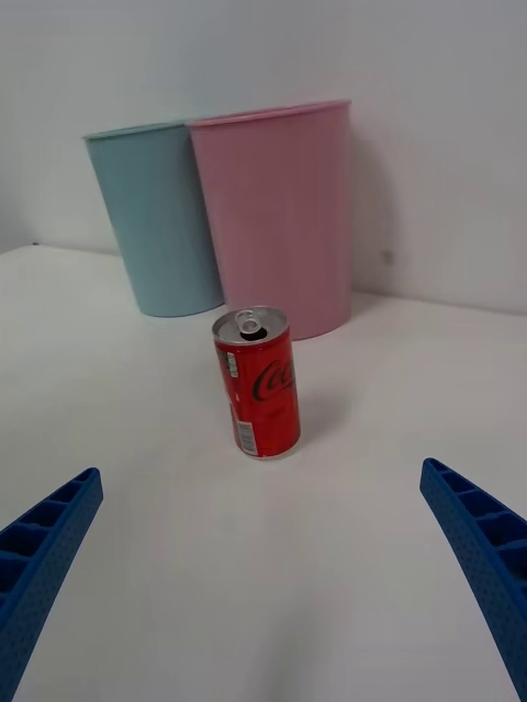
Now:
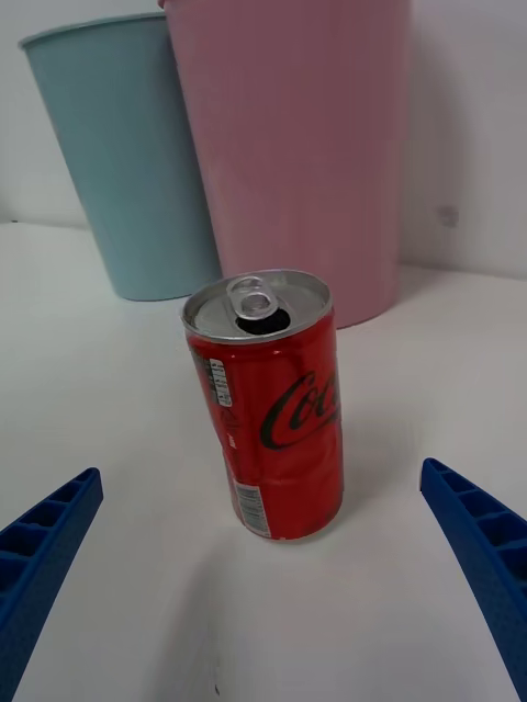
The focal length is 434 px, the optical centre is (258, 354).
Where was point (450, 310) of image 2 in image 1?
[384, 326]
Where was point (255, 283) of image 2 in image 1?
[249, 313]
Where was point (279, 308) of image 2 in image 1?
[261, 327]
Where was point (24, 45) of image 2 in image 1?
[87, 139]
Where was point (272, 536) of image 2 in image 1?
[258, 454]
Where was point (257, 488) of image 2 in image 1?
[250, 424]
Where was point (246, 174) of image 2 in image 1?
[242, 236]
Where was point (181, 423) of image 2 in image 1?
[199, 399]
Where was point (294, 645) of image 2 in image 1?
[269, 503]
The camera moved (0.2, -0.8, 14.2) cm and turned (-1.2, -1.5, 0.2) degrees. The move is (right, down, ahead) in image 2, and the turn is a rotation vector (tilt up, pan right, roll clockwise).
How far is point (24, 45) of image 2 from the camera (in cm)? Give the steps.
Same point in image 1: (87, 139)
Lens distortion: too large to triangulate
Depth ≈ 32.8 cm
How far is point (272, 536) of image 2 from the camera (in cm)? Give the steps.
Same point in image 1: (258, 454)
Lens distortion: small
Corrected for the turn = (258, 454) rotated by (1.2, 1.5, -0.2) degrees = (270, 444)
Shift in y = 444 - 536 = -92 px
Pixels from centre = 444 - 354 = 90 px
Depth = (focal length * move down - pixels from centre * move ahead) / shift = (434 * (-0.8) - 90 * 14.2) / (-92) = (-347.2 - 1278) / (-92) = -1625.2 / (-92) = 17.7 cm
